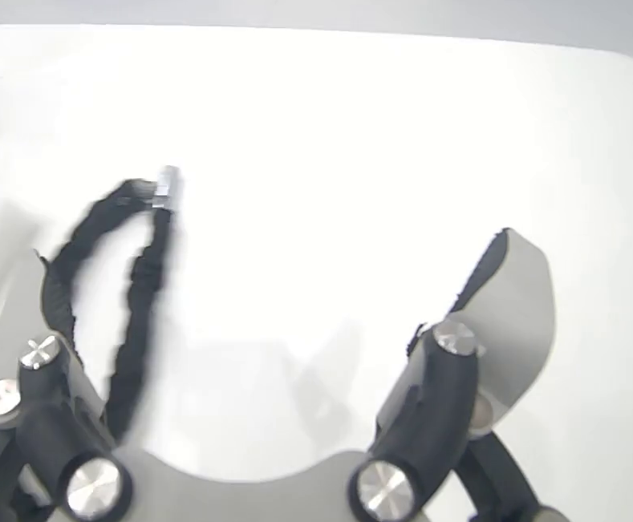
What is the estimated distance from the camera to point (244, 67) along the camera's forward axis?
1.344 ft

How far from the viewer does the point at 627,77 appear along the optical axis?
1.260 feet

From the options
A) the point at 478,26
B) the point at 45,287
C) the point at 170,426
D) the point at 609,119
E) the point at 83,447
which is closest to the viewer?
the point at 83,447

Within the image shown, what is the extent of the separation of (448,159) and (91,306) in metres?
0.327

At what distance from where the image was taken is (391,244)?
1.032 ft

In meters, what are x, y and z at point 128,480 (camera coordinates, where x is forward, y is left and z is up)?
(0.055, 0.028, -0.033)

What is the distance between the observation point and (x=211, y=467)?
246 mm

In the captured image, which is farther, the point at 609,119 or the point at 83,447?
the point at 609,119

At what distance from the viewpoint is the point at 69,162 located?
0.360 metres

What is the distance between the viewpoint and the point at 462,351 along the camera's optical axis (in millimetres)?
87

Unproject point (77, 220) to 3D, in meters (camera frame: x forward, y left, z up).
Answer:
(0.328, 0.224, 0.037)

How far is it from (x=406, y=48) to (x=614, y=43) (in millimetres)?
1684

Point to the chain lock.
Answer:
(127, 275)

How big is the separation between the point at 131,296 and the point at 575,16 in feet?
6.870

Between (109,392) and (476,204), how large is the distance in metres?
0.311

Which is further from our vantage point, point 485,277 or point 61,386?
point 485,277

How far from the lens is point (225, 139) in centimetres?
36.5

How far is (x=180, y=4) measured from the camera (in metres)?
1.858
